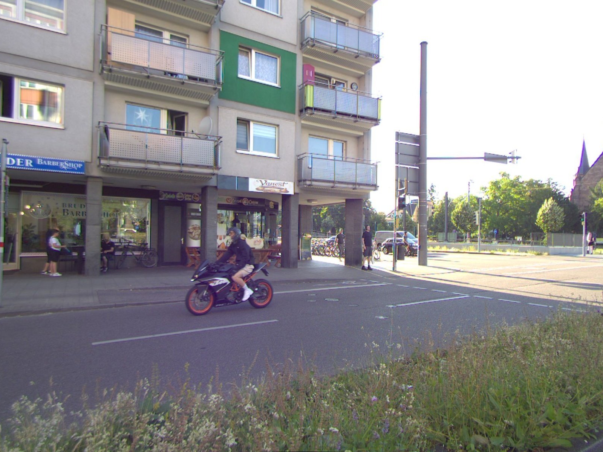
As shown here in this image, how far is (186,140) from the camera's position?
13.2m

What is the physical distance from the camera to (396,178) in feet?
54.2

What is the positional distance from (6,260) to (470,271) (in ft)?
58.0

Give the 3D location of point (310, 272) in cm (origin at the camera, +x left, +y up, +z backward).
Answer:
(-34, -165, -1365)

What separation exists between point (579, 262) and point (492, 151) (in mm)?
7673

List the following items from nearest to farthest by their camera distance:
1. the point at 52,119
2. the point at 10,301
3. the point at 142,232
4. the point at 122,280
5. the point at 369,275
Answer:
1. the point at 10,301
2. the point at 122,280
3. the point at 52,119
4. the point at 369,275
5. the point at 142,232

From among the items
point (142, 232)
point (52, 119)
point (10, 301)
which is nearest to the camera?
point (10, 301)

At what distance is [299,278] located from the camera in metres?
12.6

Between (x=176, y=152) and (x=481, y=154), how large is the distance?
1786 centimetres

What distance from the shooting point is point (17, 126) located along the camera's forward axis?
10.9 m

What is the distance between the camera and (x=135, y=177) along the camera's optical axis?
12657mm

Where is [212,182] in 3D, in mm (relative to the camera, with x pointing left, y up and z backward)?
(3309, 1576, -13893)

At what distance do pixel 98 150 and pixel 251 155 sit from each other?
527 cm

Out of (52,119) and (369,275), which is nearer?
(52,119)

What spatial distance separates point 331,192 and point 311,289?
709 cm

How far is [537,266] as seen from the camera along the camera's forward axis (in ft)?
57.9

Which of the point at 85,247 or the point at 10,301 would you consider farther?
the point at 85,247

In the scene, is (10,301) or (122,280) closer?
(10,301)

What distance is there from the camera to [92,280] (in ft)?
34.5

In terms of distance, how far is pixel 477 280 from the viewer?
12.2 metres

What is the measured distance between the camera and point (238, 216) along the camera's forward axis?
947 inches

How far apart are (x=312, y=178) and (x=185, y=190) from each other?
5586mm

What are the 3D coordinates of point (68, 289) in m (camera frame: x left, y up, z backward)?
(5.71, -1.49, -9.17)
